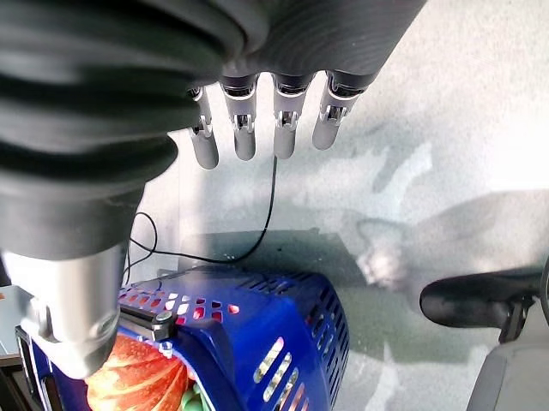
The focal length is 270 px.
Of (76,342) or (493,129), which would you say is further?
(493,129)

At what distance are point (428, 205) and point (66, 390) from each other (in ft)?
2.221

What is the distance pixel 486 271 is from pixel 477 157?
178 millimetres

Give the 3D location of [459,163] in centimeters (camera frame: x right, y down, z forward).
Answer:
(31.1, -8.4, 42.6)

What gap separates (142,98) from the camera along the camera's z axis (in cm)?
5.0

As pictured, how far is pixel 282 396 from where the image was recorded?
24.6 centimetres

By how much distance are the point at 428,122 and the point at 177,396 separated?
0.582m

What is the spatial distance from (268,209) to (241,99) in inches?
18.42

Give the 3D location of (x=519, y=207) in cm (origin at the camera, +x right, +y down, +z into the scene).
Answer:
(37.8, -1.4, 39.6)

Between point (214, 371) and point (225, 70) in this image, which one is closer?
point (225, 70)

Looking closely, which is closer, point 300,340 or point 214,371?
point 214,371

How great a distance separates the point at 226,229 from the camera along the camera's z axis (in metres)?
0.670

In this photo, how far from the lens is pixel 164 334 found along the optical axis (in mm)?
217

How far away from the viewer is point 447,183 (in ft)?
1.433

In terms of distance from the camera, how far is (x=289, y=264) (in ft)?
1.965

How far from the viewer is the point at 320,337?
0.325 m

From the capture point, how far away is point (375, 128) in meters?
0.481
